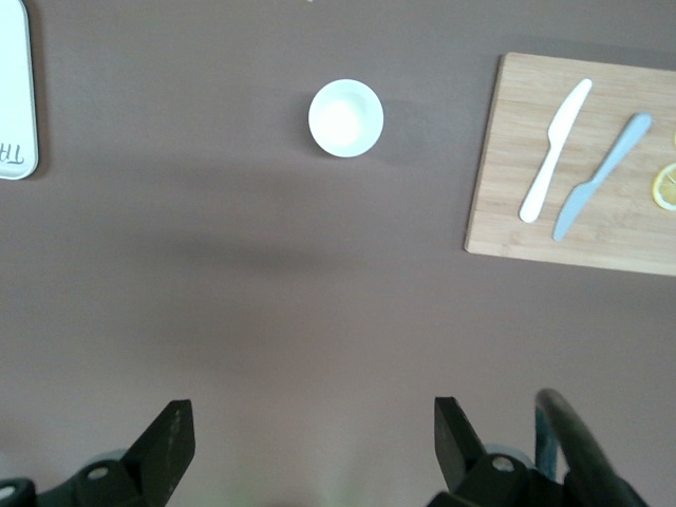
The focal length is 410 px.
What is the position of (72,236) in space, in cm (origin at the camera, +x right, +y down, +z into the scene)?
(-35.8, -2.5, 54.1)

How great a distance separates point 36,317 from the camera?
575mm

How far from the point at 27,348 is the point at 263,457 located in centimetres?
38.3

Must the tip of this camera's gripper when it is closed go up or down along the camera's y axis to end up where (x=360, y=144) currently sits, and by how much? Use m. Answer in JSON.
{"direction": "up", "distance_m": 0.190}

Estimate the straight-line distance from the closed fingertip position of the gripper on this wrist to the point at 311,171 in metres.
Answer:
0.386

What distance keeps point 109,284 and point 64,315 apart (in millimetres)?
86

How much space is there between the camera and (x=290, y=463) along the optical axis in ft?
2.087

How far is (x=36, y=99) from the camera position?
0.493 meters

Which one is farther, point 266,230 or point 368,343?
point 368,343

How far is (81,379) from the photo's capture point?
0.602m

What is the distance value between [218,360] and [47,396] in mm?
275

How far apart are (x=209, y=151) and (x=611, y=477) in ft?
1.662

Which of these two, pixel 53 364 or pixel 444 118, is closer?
pixel 444 118

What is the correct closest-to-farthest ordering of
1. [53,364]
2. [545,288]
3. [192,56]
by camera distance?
[192,56] < [545,288] < [53,364]

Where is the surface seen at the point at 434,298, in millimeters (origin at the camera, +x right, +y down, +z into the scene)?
(128, 59, 555)

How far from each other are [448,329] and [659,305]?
28.8cm

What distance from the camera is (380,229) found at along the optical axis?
530 millimetres

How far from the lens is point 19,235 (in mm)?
542

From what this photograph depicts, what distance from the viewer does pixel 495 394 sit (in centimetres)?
59.5

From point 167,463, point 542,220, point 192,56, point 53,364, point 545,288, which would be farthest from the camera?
point 53,364

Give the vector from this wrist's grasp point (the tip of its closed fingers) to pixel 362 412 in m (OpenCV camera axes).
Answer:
(0.044, 0.175, 0.444)

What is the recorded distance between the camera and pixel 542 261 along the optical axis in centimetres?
53.7

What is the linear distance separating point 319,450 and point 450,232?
15.24 inches

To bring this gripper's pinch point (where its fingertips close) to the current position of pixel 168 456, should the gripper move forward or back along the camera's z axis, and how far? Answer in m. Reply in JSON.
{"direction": "back", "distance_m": 0.037}

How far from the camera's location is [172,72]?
1.580ft

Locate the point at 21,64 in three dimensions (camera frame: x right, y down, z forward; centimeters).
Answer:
(-37.7, -22.5, 48.0)

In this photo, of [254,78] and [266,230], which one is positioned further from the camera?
[266,230]
